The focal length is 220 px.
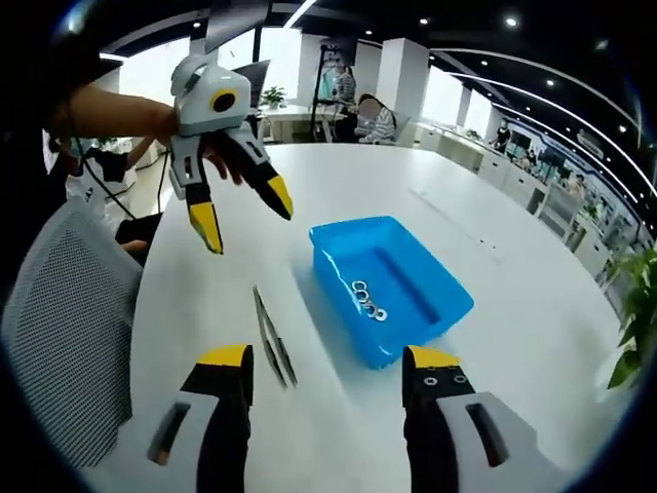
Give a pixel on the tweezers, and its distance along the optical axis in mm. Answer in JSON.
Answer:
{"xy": [278, 340], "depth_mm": 196}

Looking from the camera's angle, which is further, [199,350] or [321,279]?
[321,279]

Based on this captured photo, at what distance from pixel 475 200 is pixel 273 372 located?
0.686 meters

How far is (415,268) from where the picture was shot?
0.846 feet

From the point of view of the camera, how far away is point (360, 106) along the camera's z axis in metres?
1.909

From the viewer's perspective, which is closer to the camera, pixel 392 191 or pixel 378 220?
pixel 378 220

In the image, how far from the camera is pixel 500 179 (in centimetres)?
177.8

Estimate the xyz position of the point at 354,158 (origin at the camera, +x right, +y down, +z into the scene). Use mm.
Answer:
(82, -307, 673)

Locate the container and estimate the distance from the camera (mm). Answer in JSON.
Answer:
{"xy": [411, 278], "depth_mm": 265}

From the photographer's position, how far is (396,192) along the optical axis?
0.491 m

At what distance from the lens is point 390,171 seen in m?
0.615

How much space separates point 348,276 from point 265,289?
0.335 ft

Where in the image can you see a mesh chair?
(62, 350)

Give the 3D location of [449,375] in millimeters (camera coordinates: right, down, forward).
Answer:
(46, 48, 65)

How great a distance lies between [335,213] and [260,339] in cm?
25.8

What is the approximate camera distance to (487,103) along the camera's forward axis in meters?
3.532

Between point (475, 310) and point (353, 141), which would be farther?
point (353, 141)

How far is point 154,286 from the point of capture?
0.215m

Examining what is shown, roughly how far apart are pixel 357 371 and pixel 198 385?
0.152 metres

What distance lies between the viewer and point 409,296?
251mm
